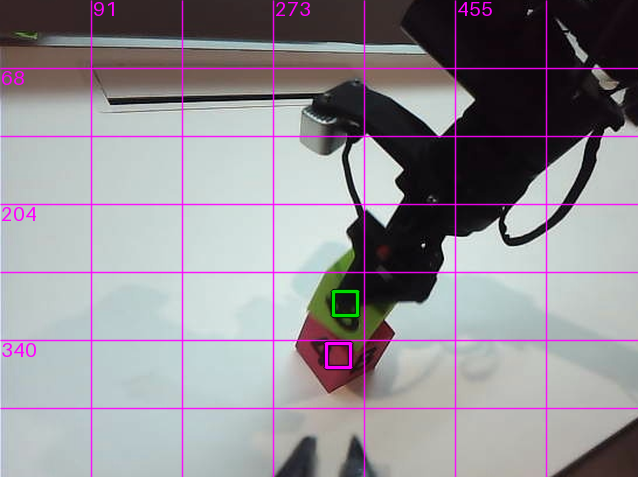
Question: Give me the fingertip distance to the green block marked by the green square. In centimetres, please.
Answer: About 27.5 cm

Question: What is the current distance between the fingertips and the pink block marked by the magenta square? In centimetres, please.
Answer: About 30.4 cm

